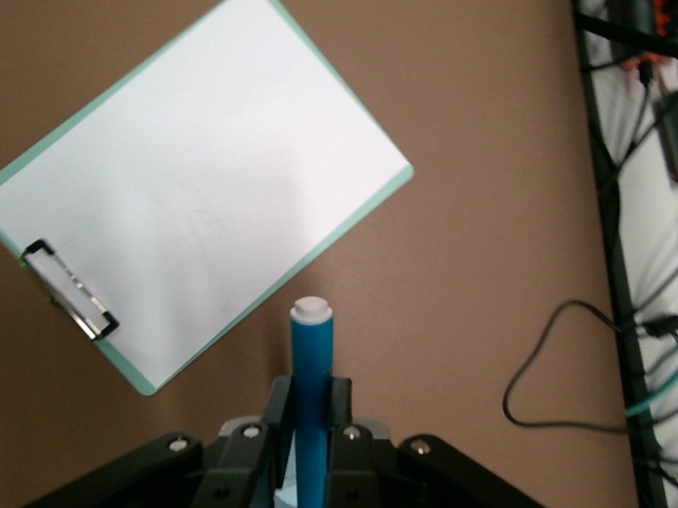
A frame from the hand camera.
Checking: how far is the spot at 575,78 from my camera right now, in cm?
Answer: Maybe 38.8cm.
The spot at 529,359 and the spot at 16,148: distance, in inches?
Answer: roughly 19.2in
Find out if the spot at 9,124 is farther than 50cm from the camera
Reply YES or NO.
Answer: NO
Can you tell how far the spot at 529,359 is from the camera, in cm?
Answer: It's about 38.5cm away.
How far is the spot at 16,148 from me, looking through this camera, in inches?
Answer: The spot at 16,148 sits about 13.4in away.
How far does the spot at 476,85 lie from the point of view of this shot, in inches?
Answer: That's 14.9in.
